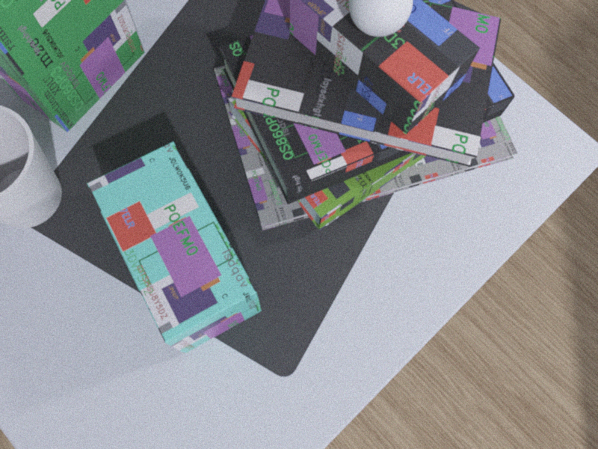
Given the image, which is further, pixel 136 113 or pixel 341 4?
pixel 136 113

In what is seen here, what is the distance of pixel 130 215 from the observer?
364mm

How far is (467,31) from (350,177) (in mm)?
137

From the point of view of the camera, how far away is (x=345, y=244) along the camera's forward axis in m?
0.44

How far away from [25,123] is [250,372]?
237 mm

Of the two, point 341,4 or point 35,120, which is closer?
point 341,4

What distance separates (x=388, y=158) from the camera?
1.344 ft

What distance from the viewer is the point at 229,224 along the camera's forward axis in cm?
44.1

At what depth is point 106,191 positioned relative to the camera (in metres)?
0.37

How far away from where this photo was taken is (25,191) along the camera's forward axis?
377mm

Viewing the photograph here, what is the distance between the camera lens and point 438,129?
0.38m

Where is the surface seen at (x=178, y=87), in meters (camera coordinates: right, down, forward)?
(-0.106, -0.119, 0.479)

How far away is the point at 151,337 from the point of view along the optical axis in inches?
16.19

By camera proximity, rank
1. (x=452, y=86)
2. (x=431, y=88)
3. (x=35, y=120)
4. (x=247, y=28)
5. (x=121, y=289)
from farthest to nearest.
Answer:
(x=247, y=28)
(x=35, y=120)
(x=121, y=289)
(x=452, y=86)
(x=431, y=88)

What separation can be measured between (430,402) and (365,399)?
78.3cm

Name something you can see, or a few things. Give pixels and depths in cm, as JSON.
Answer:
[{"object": "box", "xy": [175, 248], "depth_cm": 35.7}]

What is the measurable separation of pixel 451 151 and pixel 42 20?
0.29 meters

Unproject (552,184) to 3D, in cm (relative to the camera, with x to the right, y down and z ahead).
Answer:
(21.3, -3.3, 45.9)
